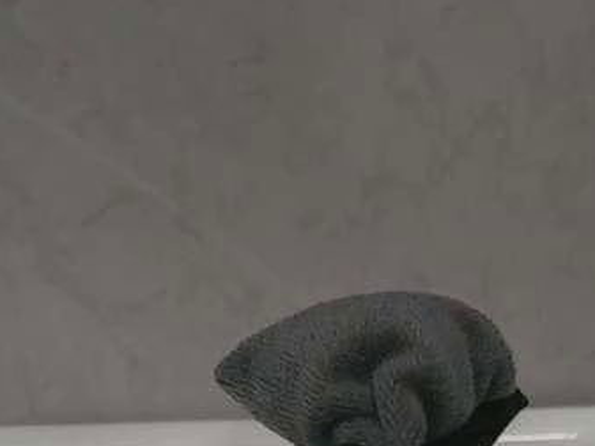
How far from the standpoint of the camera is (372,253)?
0.946ft

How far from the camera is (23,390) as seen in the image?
312mm

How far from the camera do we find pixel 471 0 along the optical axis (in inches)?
10.08

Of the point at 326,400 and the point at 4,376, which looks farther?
the point at 4,376

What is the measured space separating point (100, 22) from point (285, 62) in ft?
0.221

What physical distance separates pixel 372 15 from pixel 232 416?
0.184 meters

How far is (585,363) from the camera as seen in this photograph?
0.305 meters

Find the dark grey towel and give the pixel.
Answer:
(376, 376)

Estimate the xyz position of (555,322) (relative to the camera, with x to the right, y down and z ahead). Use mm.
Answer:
(116, 45, 298)

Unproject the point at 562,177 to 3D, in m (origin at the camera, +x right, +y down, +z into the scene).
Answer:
(0.108, -0.019, 0.277)

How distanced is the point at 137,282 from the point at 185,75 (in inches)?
3.47

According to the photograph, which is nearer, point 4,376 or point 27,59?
point 27,59

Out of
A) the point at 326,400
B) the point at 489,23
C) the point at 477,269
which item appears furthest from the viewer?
the point at 477,269

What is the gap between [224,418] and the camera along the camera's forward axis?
0.314 meters

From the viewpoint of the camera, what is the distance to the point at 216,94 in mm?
268

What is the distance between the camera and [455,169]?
0.276m

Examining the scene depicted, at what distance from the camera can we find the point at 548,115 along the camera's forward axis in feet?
0.882

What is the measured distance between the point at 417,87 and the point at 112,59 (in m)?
0.113
